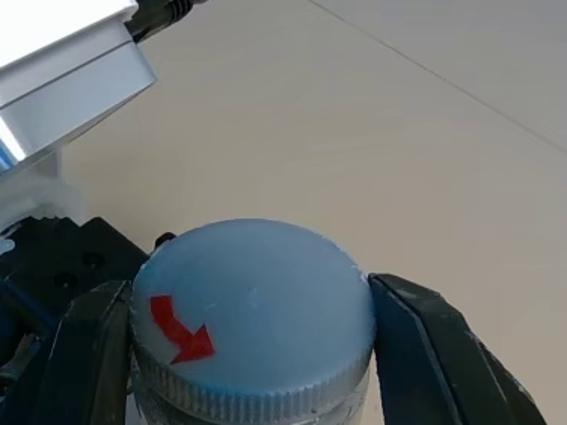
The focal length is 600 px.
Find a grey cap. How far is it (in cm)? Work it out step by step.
Location: (252, 315)
Edge pixels: (131, 323), (374, 323)
Size in the image = 374 - 131 = 243 px
True size ≈ 4.6 cm
Distance = focal length · true size / size in the image = 600 · 4.6 / 243 = 11.4 cm
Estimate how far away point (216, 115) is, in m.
0.468
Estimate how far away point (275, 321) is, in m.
0.109
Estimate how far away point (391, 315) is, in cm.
11.1
